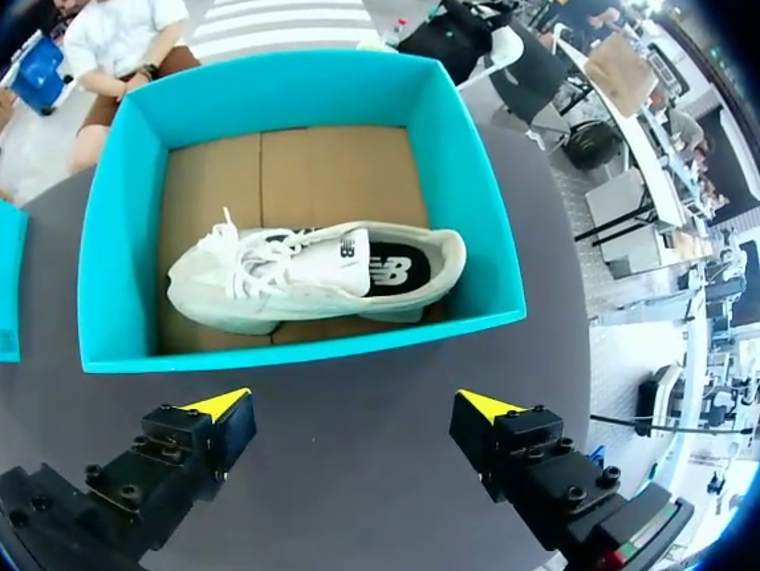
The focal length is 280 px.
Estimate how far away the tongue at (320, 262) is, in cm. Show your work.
Actual span ≈ 6.2 cm
Endpoints: (292, 262), (369, 262)
Span in pixels = 369 - 292 = 77 px
Distance from the camera = focal length · actual span / span in pixels = 280 · 6.2 / 77 = 22.5 cm
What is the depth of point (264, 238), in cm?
22.6
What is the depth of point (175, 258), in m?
0.291
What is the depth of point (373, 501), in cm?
28.8
